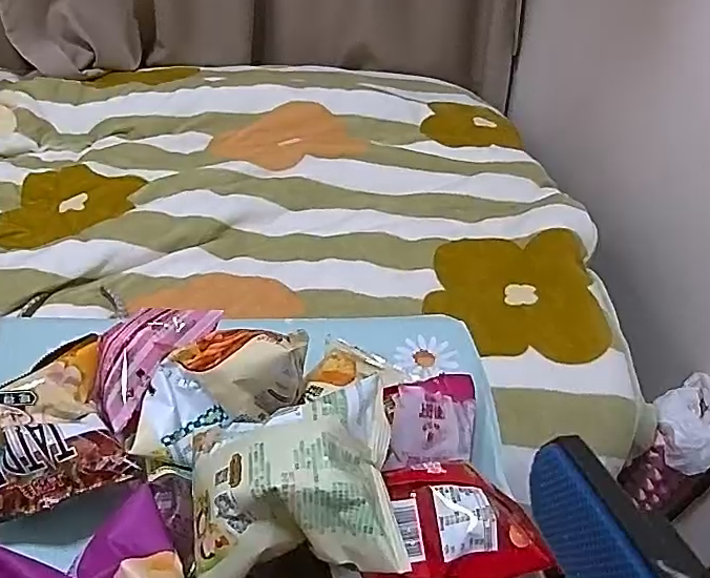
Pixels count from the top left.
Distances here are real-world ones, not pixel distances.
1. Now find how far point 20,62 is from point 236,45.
roughly 531 mm
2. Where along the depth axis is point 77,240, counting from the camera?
That's 849 mm.
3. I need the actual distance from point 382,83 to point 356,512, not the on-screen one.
Around 1248 mm.
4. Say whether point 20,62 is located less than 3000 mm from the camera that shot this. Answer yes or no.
yes
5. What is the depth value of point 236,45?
Close to 1456 mm.
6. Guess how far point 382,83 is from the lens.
1390 mm.
